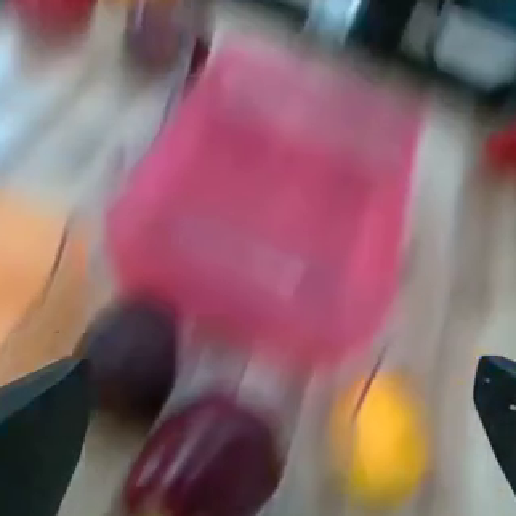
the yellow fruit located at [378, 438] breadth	6 centimetres
